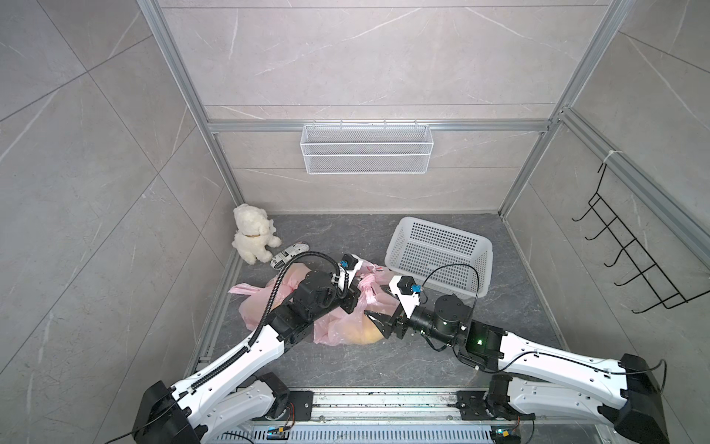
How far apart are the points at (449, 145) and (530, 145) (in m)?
0.31
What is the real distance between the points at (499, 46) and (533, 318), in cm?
86.5
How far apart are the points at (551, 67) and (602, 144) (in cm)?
28.1
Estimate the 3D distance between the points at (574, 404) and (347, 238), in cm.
84.3
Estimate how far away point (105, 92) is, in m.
0.59
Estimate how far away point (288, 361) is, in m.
0.83
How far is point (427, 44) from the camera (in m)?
0.76
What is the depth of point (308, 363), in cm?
82.9
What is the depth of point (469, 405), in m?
0.75
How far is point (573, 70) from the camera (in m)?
0.82
